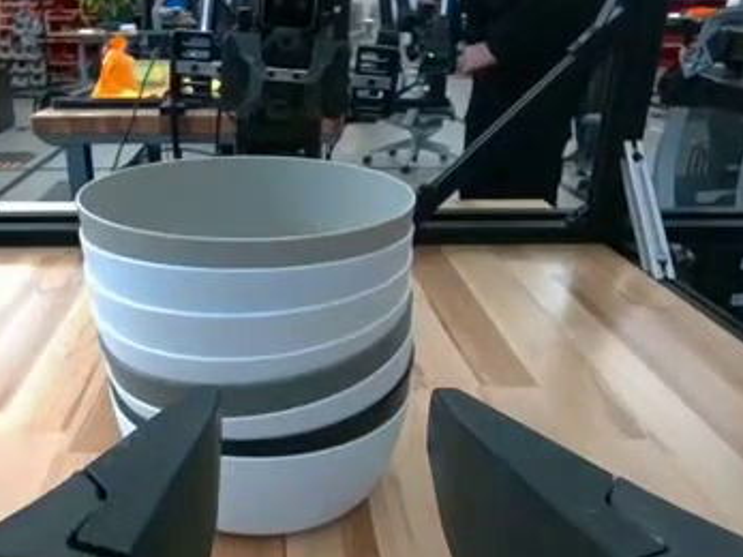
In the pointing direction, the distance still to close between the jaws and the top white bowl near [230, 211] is 29 cm.
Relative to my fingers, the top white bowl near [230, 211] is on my left.
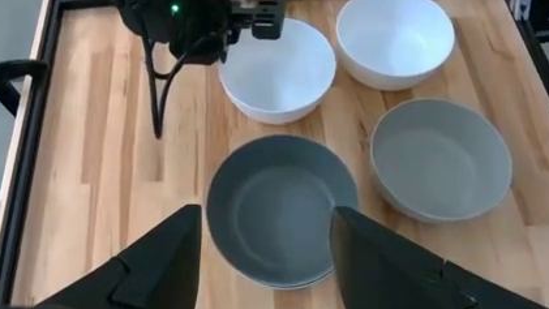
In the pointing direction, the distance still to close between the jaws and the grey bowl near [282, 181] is 36 cm.
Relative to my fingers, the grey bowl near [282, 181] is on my right.
